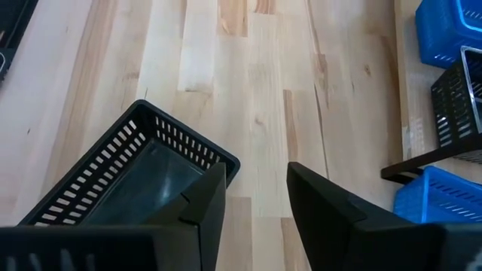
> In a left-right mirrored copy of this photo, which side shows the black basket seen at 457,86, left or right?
Left.
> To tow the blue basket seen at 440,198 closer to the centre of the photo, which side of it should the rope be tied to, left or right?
Left.
